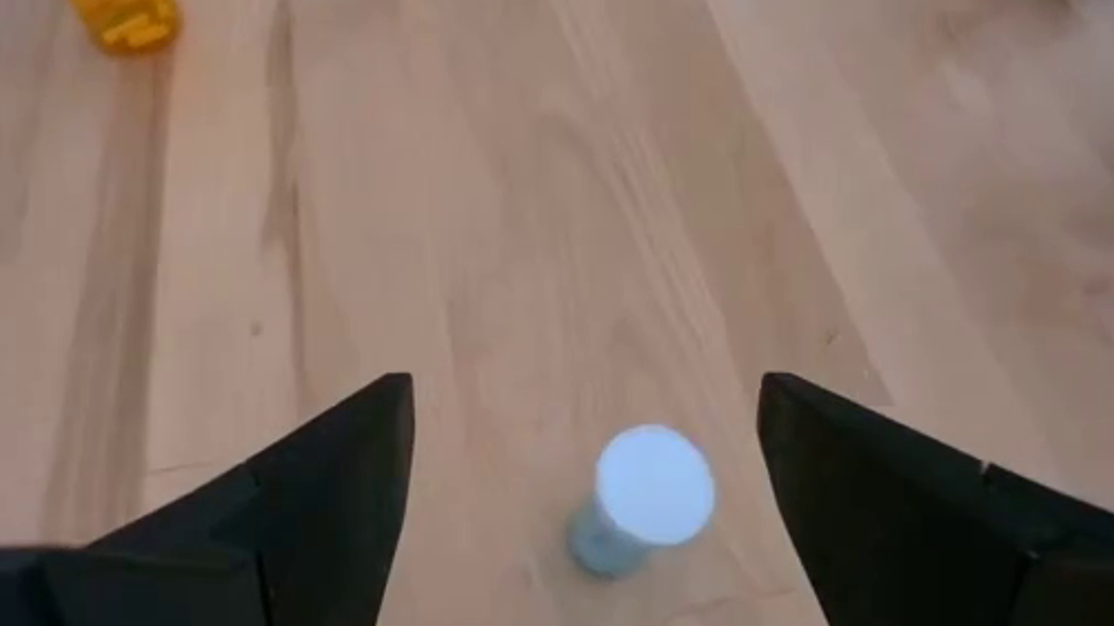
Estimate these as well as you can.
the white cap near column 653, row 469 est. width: 1.0 inches
